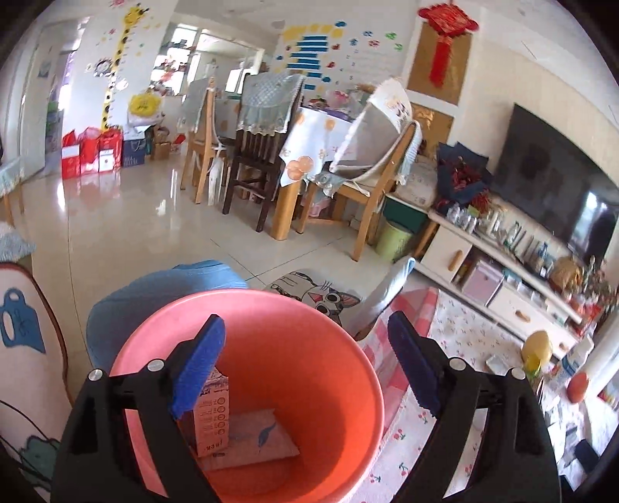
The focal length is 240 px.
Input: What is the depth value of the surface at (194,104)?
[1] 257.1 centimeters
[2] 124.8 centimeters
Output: 2
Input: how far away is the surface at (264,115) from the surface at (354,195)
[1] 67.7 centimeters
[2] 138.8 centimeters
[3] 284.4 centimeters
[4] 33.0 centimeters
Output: 1
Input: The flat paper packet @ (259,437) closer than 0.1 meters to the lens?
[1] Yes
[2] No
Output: 2
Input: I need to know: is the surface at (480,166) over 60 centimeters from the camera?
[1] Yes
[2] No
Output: 1
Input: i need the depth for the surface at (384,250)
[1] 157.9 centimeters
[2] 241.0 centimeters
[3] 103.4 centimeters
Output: 1
